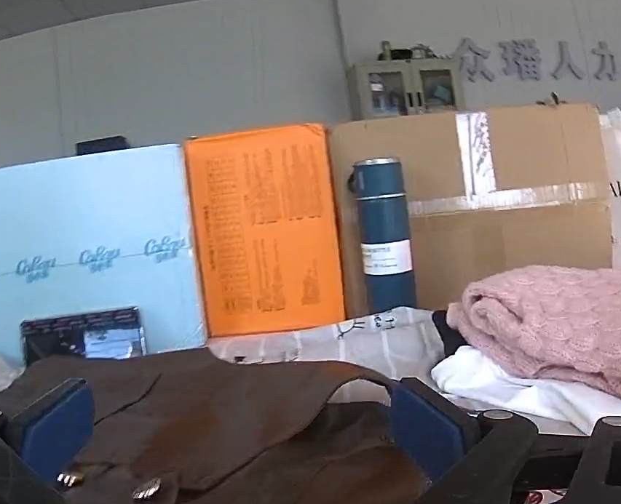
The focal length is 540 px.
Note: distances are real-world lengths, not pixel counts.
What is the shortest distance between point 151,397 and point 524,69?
4.728 m

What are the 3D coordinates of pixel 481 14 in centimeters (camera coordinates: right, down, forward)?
(153.8, -204.5, 426.1)

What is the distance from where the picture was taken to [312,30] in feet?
13.826

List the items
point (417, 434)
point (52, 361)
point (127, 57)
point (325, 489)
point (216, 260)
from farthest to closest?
point (127, 57)
point (216, 260)
point (52, 361)
point (325, 489)
point (417, 434)

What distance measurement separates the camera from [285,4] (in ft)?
13.698

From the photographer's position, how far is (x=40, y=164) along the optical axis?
1.953ft

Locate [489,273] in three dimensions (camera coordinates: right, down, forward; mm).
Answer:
(239, 27, 698)

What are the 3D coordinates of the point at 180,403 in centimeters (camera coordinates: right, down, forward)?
(-10.2, 12.2, 41.6)

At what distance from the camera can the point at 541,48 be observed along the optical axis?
4.333 metres

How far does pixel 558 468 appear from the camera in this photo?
0.082 meters

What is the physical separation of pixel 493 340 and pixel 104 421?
1.033 feet

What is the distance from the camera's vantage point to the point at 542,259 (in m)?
0.688

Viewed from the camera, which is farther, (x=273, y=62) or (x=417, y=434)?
(x=273, y=62)

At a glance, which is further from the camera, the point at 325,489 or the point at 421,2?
the point at 421,2

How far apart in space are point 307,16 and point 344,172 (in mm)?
3956

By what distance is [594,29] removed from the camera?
435.6 cm

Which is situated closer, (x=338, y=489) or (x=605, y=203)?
(x=338, y=489)

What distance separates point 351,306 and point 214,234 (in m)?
0.202

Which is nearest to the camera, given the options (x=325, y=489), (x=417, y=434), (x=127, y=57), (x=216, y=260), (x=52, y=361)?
(x=417, y=434)

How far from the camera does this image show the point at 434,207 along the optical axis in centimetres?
69.3

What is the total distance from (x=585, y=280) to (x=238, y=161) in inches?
17.86

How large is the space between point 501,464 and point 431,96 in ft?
13.794

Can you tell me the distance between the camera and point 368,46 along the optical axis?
4.198 meters
